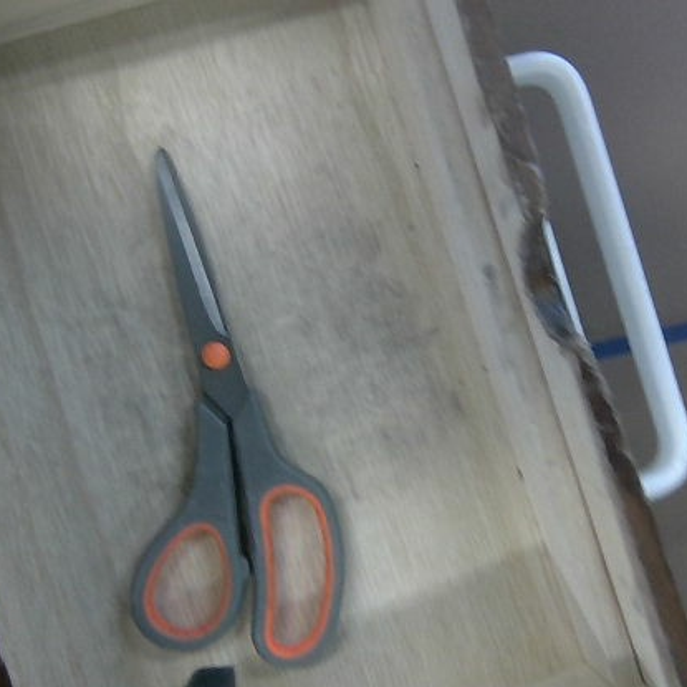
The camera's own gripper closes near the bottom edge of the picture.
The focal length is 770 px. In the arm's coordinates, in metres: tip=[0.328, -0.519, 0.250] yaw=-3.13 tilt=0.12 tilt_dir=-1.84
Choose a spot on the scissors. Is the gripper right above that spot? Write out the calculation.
Scissors: at (242, 475)
Where the gripper would land: (430, 552)
Error right in the picture ≈ -0.071 m
Error up in the picture ≈ 0.033 m
Picture right, in the arm's axes = (cos(yaw), sin(yaw)) = (cos(-3.13), sin(-3.13)) = (-1.000, -0.012)
Picture up, in the arm's axes = (-sin(yaw), cos(yaw)) = (0.012, -1.000)
Move = error right × picture right + error up × picture up = -0.071 × (-1.000, -0.012) + 0.033 × (0.012, -1.000) = (0.071, -0.032) m
Goal = tip + move = (0.328, -0.519) + (0.071, -0.032) = (0.399, -0.551) m
Distance to move = √(0.071² + (-0.032)²) = 0.078 m
Lined up (within 0.02 m)? 0.078 ≥ 0.02, so no
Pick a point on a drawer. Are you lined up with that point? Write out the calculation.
Drawer: at (348, 141)
Where the gripper would land: (430, 552)
Error right in the picture ≈ -0.029 m
Error up in the picture ≈ 0.160 m
Picture right, in the arm's axes = (cos(yaw), sin(yaw)) = (cos(-3.13), sin(-3.13)) = (-1.000, -0.012)
Picture up, in the arm's axes = (-sin(yaw), cos(yaw)) = (0.012, -1.000)
Move = error right × picture right + error up × picture up = -0.029 × (-1.000, -0.012) + 0.160 × (0.012, -1.000) = (0.031, -0.160) m
Goal = tip + move = (0.328, -0.519) + (0.031, -0.160) = (0.359, -0.679) m
Distance to move = √(0.031² + (-0.160)²) = 0.163 m
Lined up (within 0.02 m)? 0.163 ≥ 0.02, so no
